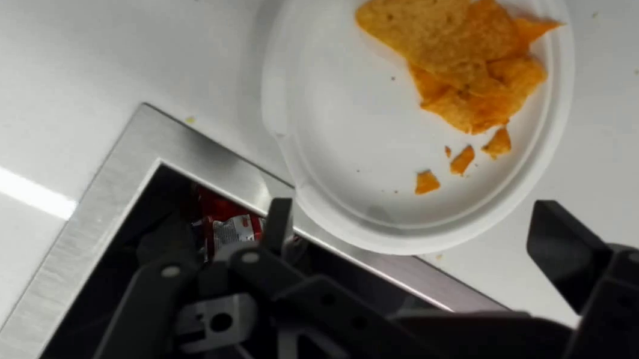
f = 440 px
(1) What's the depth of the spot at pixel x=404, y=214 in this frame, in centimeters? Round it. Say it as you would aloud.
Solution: twenty-two centimetres
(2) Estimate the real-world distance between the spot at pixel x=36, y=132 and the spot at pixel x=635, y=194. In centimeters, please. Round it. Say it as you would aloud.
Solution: thirty-one centimetres
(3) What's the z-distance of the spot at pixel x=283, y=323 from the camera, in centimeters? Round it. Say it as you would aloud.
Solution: nine centimetres
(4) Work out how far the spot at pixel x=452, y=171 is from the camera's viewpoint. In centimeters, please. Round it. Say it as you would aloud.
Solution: twenty-two centimetres
